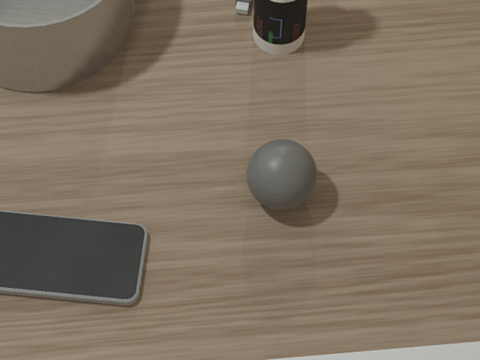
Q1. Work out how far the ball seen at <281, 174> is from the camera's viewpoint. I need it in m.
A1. 1.28

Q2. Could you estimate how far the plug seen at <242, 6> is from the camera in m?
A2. 1.42

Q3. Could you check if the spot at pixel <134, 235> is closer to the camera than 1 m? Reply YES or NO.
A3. NO.

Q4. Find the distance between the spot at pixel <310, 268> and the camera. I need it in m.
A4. 1.30

